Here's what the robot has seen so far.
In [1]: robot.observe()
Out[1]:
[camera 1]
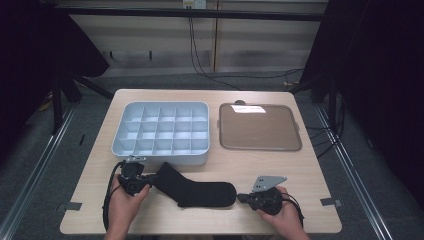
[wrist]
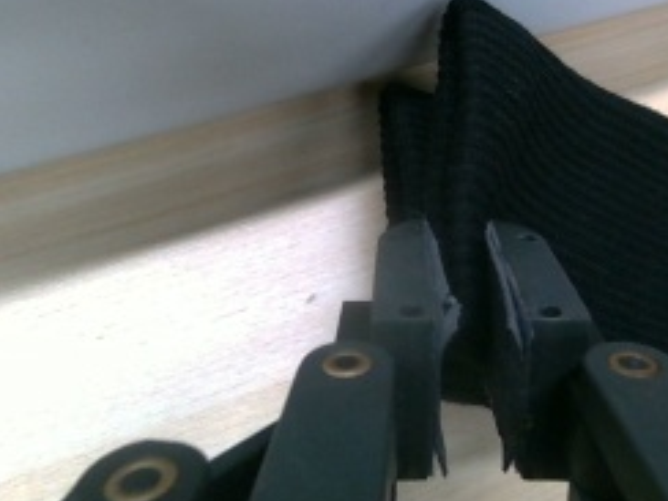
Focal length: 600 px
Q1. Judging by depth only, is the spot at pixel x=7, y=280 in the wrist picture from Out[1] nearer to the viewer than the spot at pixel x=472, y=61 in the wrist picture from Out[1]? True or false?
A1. False.

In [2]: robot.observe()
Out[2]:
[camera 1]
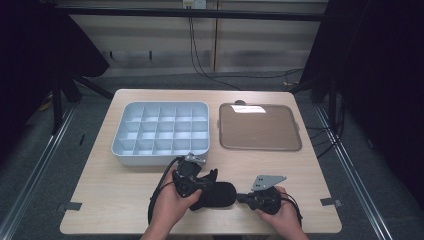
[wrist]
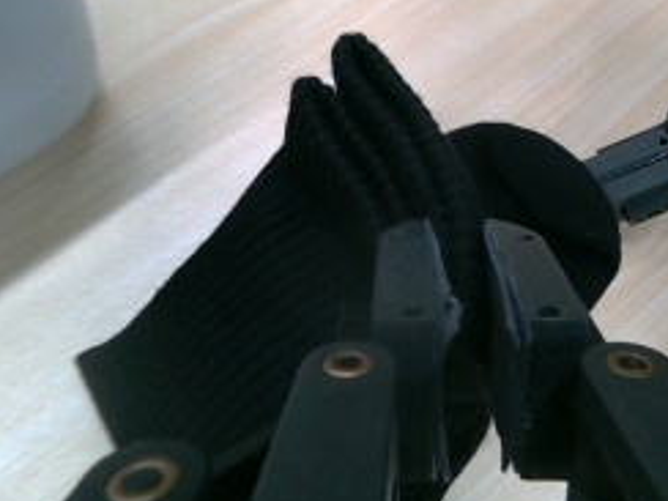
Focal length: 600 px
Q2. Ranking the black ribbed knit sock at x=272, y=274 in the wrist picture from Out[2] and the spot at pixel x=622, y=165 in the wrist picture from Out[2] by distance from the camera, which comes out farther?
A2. spot at pixel x=622, y=165 in the wrist picture from Out[2]

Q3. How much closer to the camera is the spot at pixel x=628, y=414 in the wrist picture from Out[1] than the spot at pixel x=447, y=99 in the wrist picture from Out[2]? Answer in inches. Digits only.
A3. 6.2

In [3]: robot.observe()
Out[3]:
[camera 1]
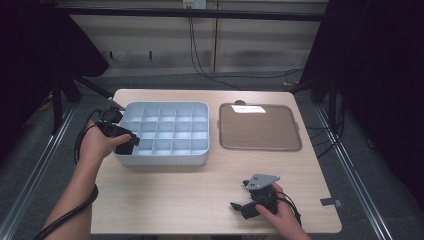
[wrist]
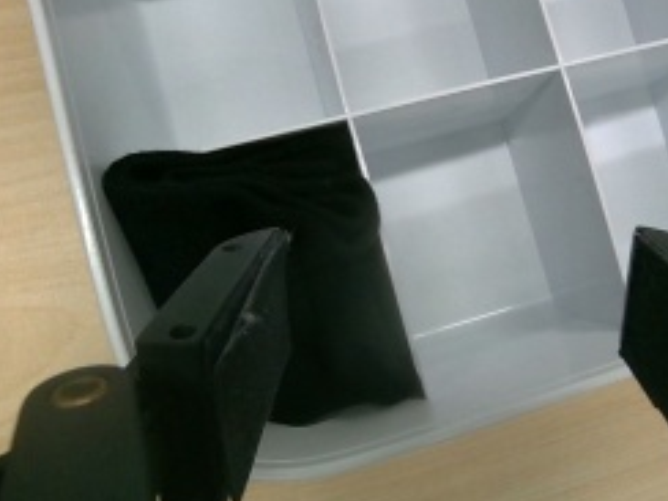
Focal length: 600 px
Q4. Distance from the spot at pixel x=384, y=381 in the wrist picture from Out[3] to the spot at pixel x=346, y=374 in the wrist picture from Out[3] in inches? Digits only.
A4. 0.4

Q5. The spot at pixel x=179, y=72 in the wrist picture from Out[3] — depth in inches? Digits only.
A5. 8.2

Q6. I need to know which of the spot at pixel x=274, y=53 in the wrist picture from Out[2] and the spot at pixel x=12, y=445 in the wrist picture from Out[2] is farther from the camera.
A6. spot at pixel x=274, y=53 in the wrist picture from Out[2]

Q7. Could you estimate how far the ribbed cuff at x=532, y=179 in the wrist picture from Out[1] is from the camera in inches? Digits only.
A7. 5.2

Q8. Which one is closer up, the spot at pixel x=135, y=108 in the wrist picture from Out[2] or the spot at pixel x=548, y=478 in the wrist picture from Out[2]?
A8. spot at pixel x=548, y=478 in the wrist picture from Out[2]

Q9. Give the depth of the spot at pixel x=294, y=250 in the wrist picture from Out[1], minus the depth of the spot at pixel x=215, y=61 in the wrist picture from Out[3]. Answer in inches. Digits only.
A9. -2.7

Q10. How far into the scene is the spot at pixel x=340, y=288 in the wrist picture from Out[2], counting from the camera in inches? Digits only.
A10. 5.7

